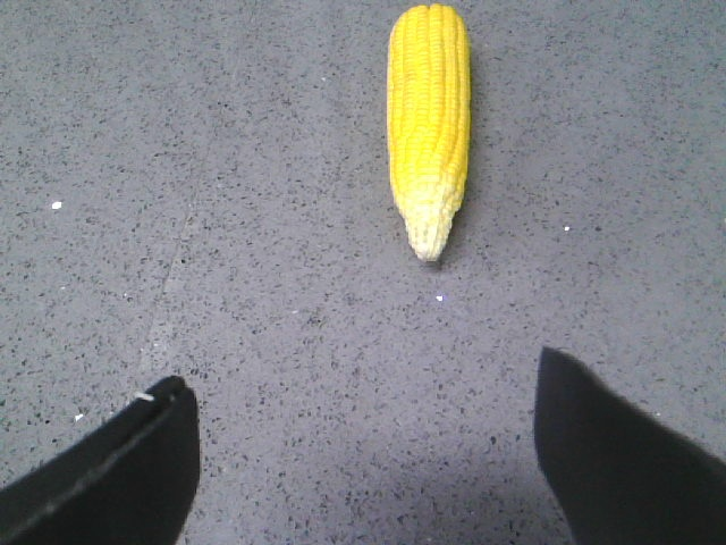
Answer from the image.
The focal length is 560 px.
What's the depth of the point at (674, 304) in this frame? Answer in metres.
Approx. 0.294 metres.
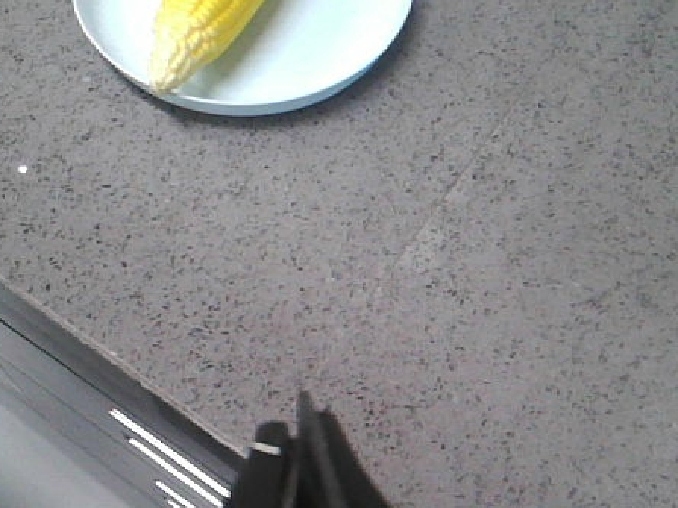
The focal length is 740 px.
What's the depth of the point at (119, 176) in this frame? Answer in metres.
Approx. 0.362 metres.
